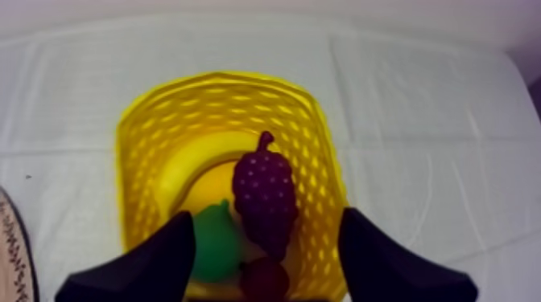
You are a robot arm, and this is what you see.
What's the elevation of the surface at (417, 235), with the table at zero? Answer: 0 cm
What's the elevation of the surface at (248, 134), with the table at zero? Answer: 3 cm
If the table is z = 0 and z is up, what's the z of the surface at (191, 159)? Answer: 4 cm
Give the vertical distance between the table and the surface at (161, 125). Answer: 7 cm
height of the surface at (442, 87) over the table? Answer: 0 cm
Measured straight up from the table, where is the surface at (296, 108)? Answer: 8 cm
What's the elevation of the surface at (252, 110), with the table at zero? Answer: 5 cm
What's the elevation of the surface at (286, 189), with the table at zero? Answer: 4 cm
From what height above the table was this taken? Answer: 33 cm
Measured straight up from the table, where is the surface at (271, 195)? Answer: 5 cm
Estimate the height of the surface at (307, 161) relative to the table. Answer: 5 cm
